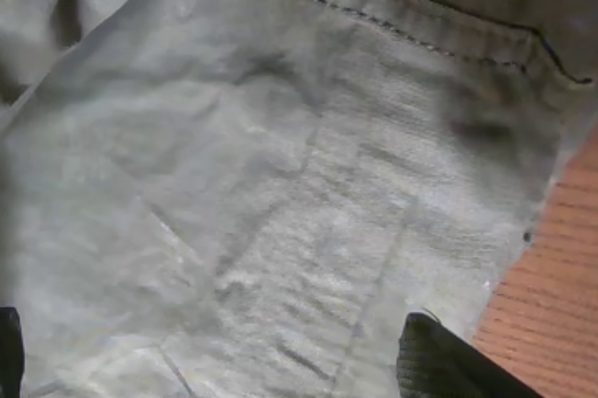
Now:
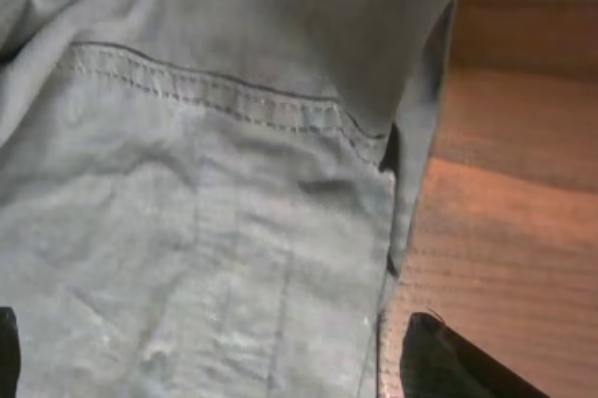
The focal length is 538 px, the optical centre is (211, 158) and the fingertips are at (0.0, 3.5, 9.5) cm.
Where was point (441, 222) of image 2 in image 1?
out of view
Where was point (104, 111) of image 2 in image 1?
[223, 8]
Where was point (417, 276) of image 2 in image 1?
[584, 197]
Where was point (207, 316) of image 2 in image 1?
[300, 252]
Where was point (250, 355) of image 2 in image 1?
[340, 300]
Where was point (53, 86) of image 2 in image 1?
out of view
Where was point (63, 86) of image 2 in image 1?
out of view
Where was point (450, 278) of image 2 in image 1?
out of view
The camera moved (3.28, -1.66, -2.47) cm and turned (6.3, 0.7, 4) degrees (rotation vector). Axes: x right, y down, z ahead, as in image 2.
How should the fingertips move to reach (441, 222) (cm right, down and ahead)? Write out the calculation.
In image 1: out of view, so can't triangulate
Depth by eye ~ 15.6 cm
Right of the camera = (x - centre x) * depth / focal length = (441 - 211) * 15.6 / 538 = 6.7 cm
Down from the camera = (y - centre y) * depth / focal length = (222 - 158) * 15.6 / 538 = 1.9 cm
Offset = (right, down, depth) - fingertips = (6.7, 1.9, 15.6) - (0.0, 3.5, 9.5) = (6.7, -1.6, 6.1) cm
Would the fingertips close on that exact spot? no
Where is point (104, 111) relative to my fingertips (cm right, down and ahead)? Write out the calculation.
In image 1: (223, 8)
Lens distortion: small
With the camera's turn undone = (223, 8) rotated by (-6.3, -0.7, -4) degrees = (208, 70)
Shift in x = 208 - 104 = 104 px
Pixels from centre = 208 - 211 = -3 px
Depth = (focal length * move right - pixels from centre * move ahead) / shift = (538 * 3.28 - (-3) * (-2.47)) / 104 = (1764.64 - 7.41) / 104 = 1757.23 / 104 = 16.9 cm
Right of the camera = (x - centre x) * depth / focal length = (104 - 211) * 16.9 / 538 = -3.4 cm
Down from the camera = (y - centre y) * depth / focal length = (111 - 158) * 16.9 / 538 = -1.5 cm
Offset = (right, down, depth) - fingertips = (-3.4, -1.5, 16.9) - (0.0, 3.5, 9.5) = (-3.4, -5.0, 7.4) cm
Would the fingertips close on that exact spot? no
